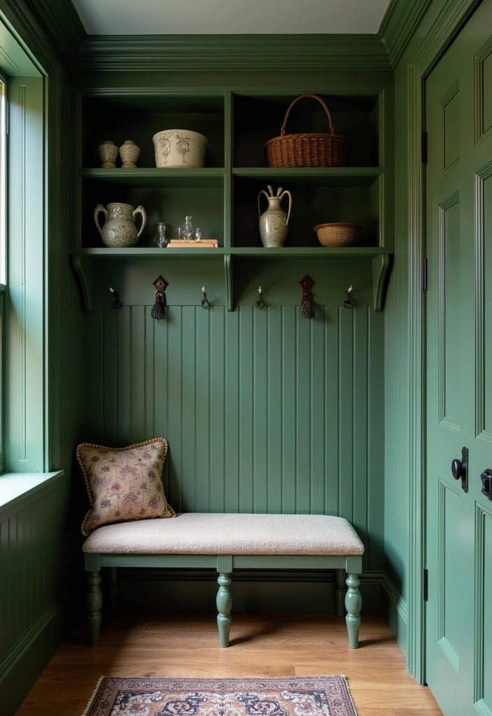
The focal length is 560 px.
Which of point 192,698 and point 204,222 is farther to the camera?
point 204,222

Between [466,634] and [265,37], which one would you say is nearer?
[466,634]

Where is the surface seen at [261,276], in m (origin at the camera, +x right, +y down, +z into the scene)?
(0.07, -0.40, 2.79)

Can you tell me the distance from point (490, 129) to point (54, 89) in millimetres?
1790

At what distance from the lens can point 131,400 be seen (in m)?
2.81

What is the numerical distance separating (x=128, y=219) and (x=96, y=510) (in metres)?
1.36

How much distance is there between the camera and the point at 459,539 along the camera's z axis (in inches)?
72.9

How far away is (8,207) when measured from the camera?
2350 mm

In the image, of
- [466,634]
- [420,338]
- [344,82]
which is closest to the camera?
[466,634]

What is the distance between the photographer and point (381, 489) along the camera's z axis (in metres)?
2.78

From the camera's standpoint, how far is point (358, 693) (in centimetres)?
212

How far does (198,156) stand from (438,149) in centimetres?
110

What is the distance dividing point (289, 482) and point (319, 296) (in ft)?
3.05

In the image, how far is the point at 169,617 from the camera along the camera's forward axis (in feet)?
8.93

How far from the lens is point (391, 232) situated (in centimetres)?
258

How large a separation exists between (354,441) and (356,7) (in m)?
1.91

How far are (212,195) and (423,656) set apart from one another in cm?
223

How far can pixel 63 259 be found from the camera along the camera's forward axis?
8.31 ft

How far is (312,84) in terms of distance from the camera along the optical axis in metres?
2.61

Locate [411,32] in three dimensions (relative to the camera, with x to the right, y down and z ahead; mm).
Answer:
(661, -1302, 2260)

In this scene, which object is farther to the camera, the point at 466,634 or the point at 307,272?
the point at 307,272

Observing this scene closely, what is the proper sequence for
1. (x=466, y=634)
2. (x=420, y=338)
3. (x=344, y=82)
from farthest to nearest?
(x=344, y=82) > (x=420, y=338) > (x=466, y=634)

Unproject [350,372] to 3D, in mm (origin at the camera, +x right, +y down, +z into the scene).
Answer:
(515, 71, 2785)
